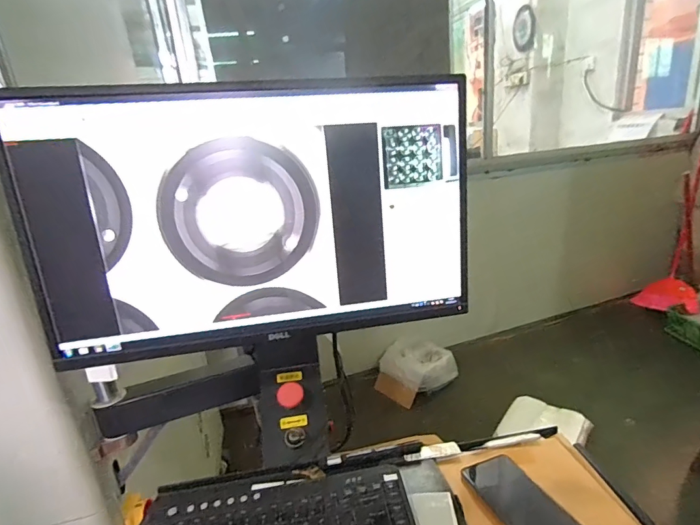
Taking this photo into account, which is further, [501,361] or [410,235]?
[501,361]

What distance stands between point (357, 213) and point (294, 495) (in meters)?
0.368

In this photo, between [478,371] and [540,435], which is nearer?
[540,435]

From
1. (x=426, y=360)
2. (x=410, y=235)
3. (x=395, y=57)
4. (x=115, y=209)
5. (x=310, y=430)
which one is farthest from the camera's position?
(x=395, y=57)

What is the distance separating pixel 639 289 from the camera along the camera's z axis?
7.514ft

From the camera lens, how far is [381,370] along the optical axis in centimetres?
209.1

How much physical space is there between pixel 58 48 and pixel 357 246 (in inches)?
54.76

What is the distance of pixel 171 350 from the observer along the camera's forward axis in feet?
1.903

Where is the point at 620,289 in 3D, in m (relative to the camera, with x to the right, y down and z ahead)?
(1.542, 0.155, 2.319)

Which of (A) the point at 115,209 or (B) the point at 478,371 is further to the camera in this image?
(B) the point at 478,371

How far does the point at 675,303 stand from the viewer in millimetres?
2106

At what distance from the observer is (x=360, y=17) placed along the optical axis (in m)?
2.482

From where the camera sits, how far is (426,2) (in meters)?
2.072

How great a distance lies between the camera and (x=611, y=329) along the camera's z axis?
7.271 feet

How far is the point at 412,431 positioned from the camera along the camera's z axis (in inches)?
75.68

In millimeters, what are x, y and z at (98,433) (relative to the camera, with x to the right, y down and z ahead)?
(-409, 279, 694)

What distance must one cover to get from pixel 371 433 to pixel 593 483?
1494mm

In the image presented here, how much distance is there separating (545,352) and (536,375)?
15.5cm

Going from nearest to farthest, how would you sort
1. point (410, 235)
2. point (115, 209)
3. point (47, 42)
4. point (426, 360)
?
point (115, 209)
point (410, 235)
point (47, 42)
point (426, 360)

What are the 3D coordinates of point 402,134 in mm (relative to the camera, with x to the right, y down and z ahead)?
(69, -166, 549)

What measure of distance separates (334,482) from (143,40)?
5.098 feet

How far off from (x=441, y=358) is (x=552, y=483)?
5.079ft

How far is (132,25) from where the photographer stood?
1.431 m
